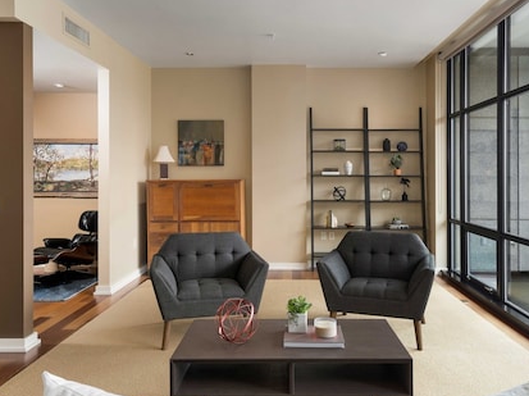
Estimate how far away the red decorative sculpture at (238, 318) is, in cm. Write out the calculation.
Opposite edges: (235, 297), (235, 343)
True span ≈ 27.3 cm
Apparent span = 343 − 297 = 46 px
Focal length ≈ 470 px
Depth = focal length × true span ÷ apparent span = 470 × 27.3 ÷ 46 = 278.9 cm
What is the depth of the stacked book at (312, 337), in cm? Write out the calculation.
Opposite edges: (282, 337), (343, 337)
True span ≈ 34.1 cm
Apparent span = 343 − 282 = 61 px
Depth = focal length × true span ÷ apparent span = 470 × 34.1 ÷ 61 = 262.7 cm
